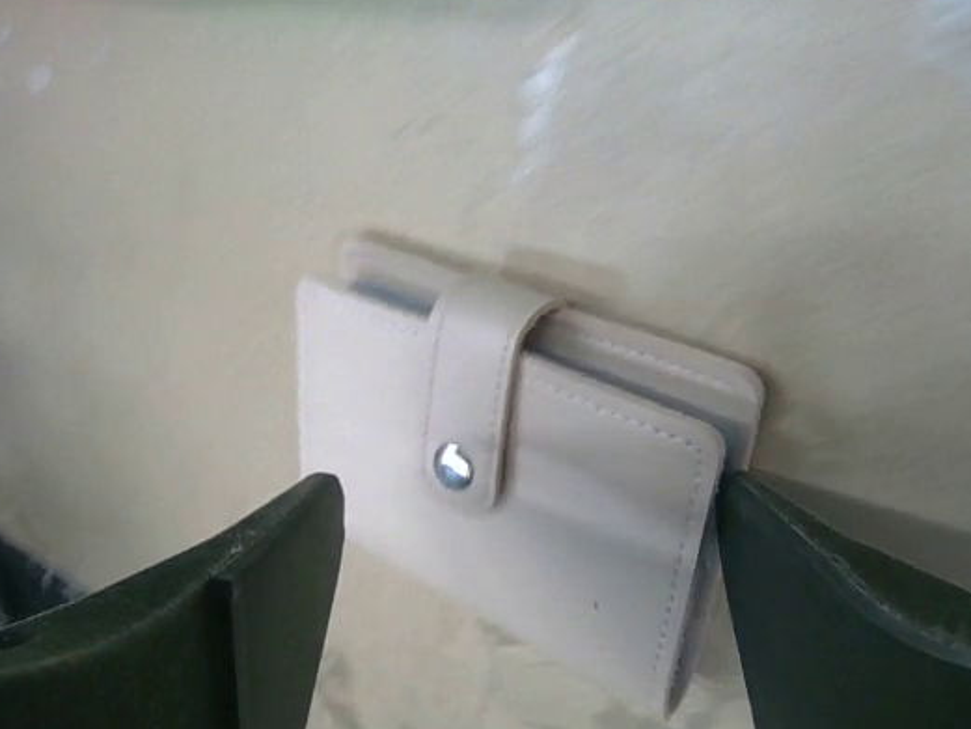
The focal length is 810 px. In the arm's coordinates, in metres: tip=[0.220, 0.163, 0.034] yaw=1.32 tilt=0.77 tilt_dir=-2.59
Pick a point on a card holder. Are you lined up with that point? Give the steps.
Card holder: pixel (530, 435)
Where the gripper would land if it went straight down: (556, 466)
Offset right in the image ≈ -0.006 m
Offset up in the image ≈ 0.006 m
Image right, in the arm's axes = (cos(yaw), sin(yaw)) = (cos(1.32), sin(1.32)) = (0.248, 0.969)
Image up, in the arm's axes = (-sin(yaw), cos(yaw)) = (-0.969, 0.248)
Move = offset right · image right + offset up · image up = -0.006 · (0.248, 0.969) + 0.006 · (-0.969, 0.248) = (-0.007, -0.004) m
Target = tip + move = (0.220, 0.163) + (-0.007, -0.004) = (0.213, 0.159) m
Distance to move = √((-0.007)² + (-0.004)²) = 0.008 m
Lined up (within 0.02 m)? 0.008 < 0.02, so yes
